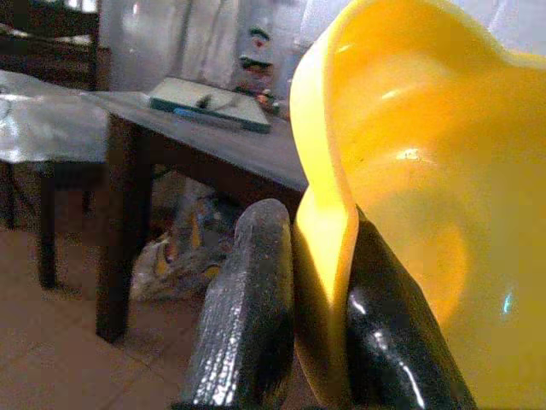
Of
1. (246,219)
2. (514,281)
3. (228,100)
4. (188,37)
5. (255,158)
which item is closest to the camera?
(246,219)

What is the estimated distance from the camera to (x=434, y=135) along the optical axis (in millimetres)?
134

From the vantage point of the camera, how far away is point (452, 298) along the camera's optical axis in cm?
13.7

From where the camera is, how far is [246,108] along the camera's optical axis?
868 mm

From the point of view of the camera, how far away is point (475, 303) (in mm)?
137

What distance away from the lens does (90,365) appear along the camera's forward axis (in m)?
0.894

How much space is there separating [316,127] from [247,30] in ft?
3.646

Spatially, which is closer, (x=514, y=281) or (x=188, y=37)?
(x=514, y=281)

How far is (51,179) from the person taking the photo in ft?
3.067

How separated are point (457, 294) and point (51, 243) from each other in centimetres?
114.0

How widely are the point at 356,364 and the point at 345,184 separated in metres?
0.030

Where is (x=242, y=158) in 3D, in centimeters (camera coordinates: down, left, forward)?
(-6.9, 5.1, 57.2)

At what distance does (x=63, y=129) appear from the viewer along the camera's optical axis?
0.948 m

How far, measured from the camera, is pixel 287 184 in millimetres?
544

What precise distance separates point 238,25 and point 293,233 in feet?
3.942

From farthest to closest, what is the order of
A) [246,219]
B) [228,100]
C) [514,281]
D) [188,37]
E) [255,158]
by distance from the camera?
[188,37] → [228,100] → [255,158] → [514,281] → [246,219]

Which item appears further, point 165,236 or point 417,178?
point 165,236

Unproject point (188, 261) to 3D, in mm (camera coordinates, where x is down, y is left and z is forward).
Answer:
(196, 272, 1095)

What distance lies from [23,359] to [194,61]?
40.41 inches

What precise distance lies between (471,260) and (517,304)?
2.2 centimetres

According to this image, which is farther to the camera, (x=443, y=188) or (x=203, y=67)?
(x=203, y=67)

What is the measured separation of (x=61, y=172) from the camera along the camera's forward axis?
0.948m

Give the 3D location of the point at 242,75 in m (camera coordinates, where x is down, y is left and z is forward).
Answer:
(-0.390, 0.097, 1.083)
